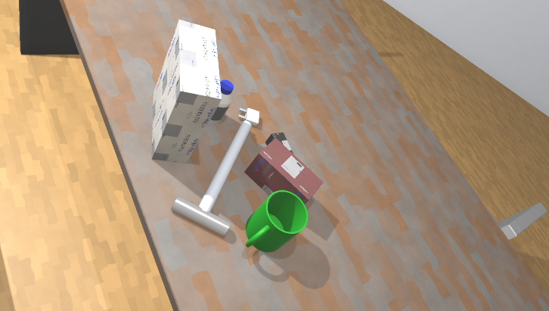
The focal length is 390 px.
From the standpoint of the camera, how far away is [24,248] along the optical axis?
1.140 m

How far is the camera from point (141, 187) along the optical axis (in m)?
0.731

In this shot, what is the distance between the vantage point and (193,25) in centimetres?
71.3

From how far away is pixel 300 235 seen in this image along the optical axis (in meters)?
0.831

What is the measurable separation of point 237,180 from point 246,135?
0.111 metres

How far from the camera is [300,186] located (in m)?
0.796

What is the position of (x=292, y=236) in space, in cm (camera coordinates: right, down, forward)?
(3.3, 14.9, 72.2)

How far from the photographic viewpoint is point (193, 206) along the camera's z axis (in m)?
0.726

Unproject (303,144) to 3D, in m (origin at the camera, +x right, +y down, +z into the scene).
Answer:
(0.074, -0.027, 0.982)

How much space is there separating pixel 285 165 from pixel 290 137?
0.181 m

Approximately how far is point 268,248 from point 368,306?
25.4 centimetres

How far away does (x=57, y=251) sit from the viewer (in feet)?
3.844

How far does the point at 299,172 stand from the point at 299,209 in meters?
0.088

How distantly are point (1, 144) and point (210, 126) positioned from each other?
0.810 meters

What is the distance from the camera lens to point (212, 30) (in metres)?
0.729

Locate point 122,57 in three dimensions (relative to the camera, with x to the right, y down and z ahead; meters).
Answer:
(-0.336, -0.217, 0.873)

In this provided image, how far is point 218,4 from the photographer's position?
3.723 feet
